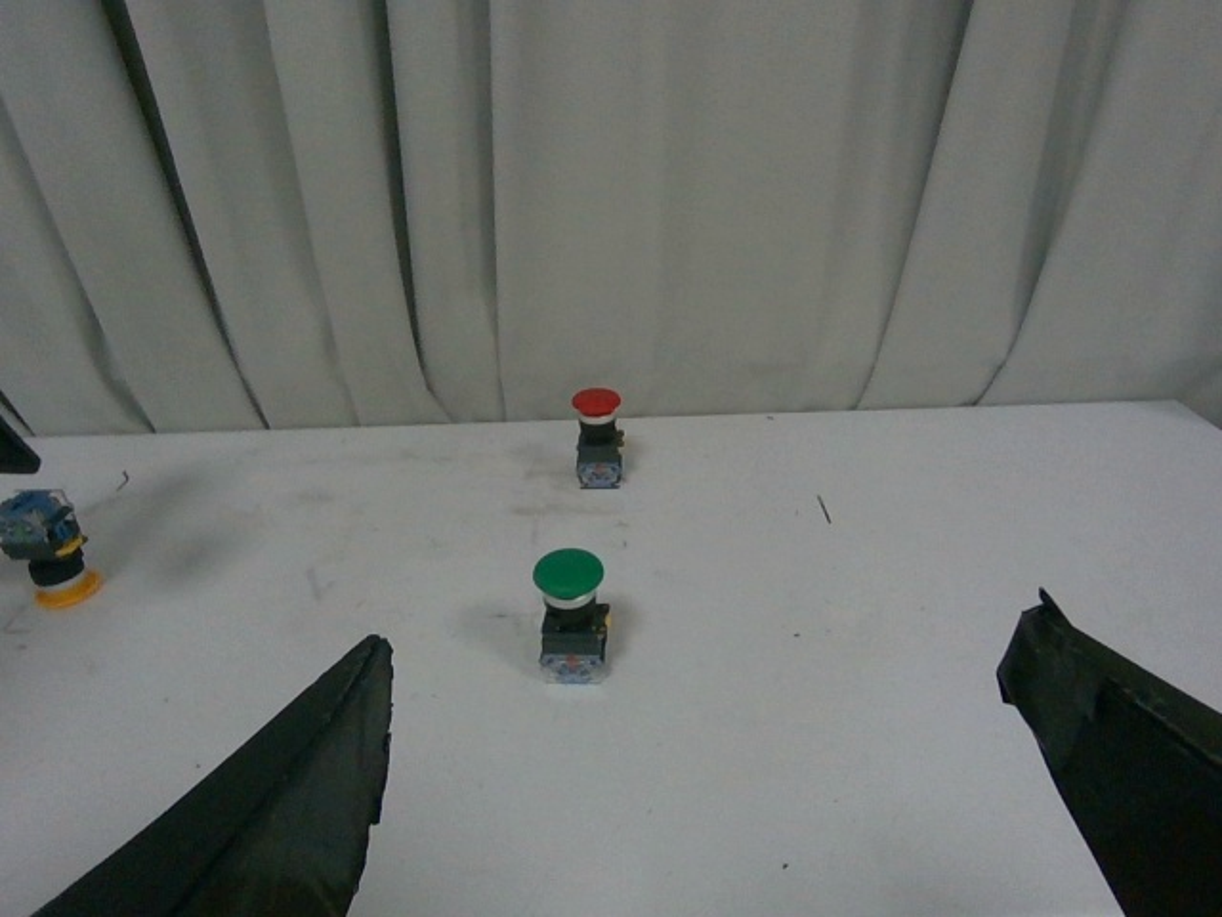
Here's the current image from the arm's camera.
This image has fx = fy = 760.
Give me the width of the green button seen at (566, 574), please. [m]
0.036 m
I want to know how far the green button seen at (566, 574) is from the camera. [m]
0.401 m
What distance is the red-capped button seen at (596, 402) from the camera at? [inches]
22.8 in
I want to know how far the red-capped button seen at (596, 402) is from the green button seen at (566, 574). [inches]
8.1 in
